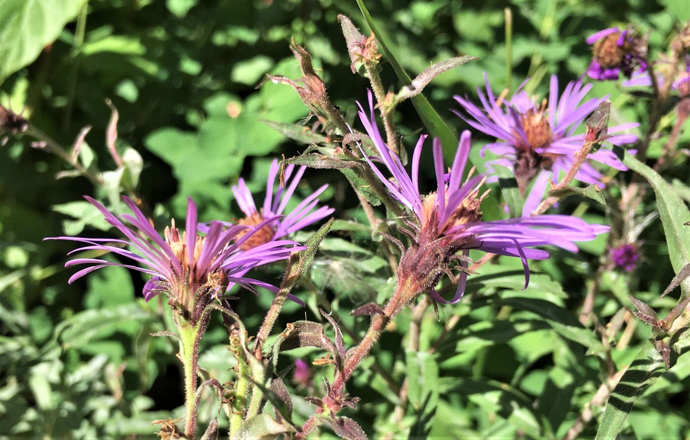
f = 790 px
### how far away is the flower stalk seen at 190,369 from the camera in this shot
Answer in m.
0.099

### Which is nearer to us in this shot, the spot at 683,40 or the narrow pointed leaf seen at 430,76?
narrow pointed leaf seen at 430,76

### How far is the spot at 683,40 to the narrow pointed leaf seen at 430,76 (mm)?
61

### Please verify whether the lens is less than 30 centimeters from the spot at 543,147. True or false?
true

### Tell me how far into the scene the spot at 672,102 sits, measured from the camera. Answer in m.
0.150

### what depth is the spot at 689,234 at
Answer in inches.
4.4

